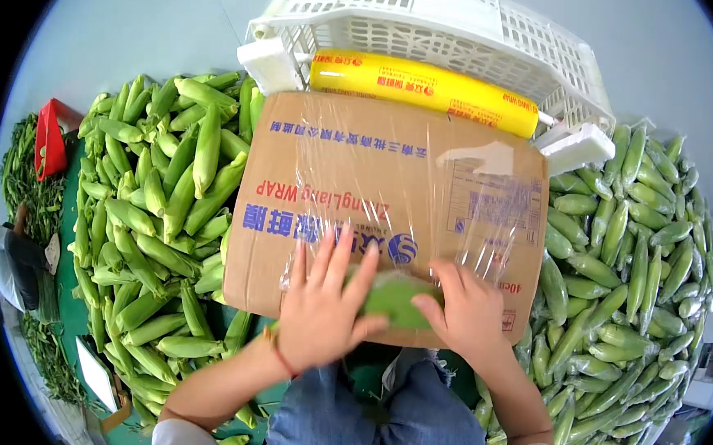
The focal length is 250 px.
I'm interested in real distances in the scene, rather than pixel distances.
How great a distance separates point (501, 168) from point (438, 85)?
171 mm

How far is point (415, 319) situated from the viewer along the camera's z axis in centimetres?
27.3

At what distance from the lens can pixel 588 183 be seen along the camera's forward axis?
0.464 metres

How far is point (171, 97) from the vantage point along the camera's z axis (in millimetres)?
509

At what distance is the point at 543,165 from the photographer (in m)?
0.342

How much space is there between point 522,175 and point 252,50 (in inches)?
17.37

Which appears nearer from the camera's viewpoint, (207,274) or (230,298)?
(230,298)

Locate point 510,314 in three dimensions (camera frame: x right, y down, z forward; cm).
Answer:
(23.8, 14.5, 32.3)

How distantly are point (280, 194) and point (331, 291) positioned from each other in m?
0.155

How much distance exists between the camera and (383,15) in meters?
0.222

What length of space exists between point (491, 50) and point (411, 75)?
6.21 inches

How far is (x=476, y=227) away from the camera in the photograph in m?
0.335

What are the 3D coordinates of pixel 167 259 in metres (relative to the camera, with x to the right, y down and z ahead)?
(-0.450, 0.088, 0.471)

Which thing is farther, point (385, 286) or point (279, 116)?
point (279, 116)

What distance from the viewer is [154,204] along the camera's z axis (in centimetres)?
40.3

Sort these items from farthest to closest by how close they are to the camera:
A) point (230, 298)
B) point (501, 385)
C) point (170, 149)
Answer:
point (170, 149)
point (230, 298)
point (501, 385)

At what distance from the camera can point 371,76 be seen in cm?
36.8

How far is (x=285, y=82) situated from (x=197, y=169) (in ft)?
0.947

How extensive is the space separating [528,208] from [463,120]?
0.585 ft

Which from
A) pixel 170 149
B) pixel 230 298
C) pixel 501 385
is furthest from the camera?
pixel 170 149

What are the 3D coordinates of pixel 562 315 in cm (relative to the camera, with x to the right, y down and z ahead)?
(52.0, 24.2, 45.3)

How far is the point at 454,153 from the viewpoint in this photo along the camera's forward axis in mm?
344

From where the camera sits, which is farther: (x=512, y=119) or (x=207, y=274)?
(x=207, y=274)
